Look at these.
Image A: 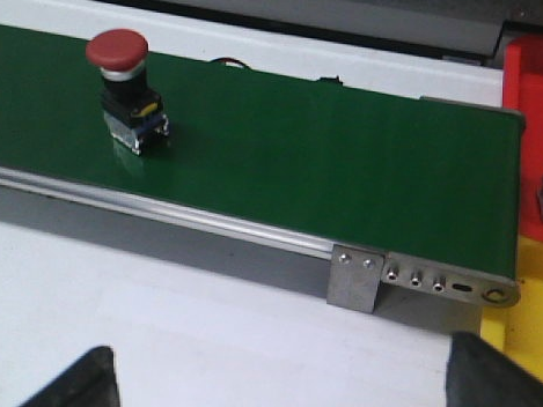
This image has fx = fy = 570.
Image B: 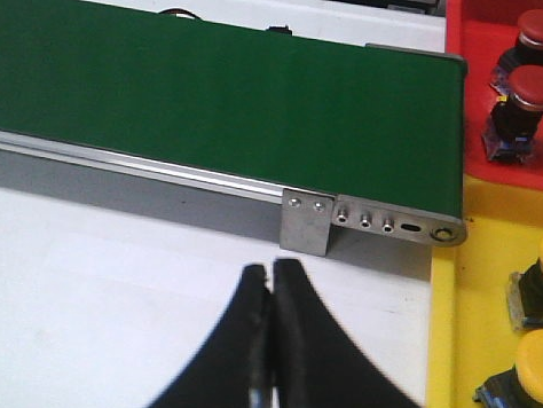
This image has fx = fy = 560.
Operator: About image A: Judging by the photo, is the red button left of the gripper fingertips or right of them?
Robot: left
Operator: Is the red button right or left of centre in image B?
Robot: right
